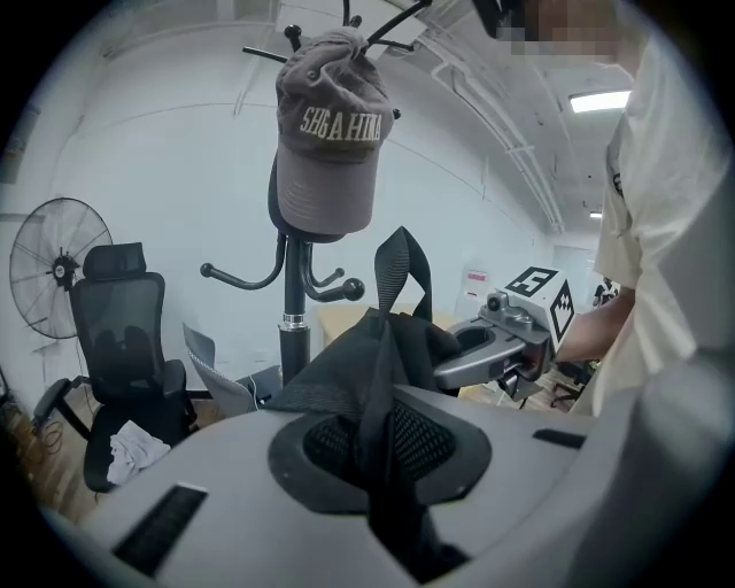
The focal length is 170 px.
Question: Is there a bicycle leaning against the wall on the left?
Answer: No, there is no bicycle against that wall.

Question: Estimate the camera's range to the point at (435, 145).
Answer: 133.2 centimeters

Question: Please identify which of the point at (256, 335) and the coat rack seen at (293, 333) is nearest the camera.
Answer: The coat rack seen at (293, 333)

Question: What's the 3D distance the coat rack seen at (293, 333) to the point at (446, 298)?
Answer: 185.0 centimeters

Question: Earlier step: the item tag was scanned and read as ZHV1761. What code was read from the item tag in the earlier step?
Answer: The item tag was read as ZHV1761.

Question: From the camera's viewpoint, is the point at (303, 173) closer in than the point at (401, 209)? Yes or no?
Answer: Yes

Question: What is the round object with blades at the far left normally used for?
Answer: It is a fan, used to move air and cool a room.

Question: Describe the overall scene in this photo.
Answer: A fisheye view shows a white-walled room with a dark stand holding headwear, a black office chair and a large round fan. Grey gripper parts and a black strap fill the foreground. On the right, a person in a pale shirt is near a device carrying a cube with black-and-white markers.

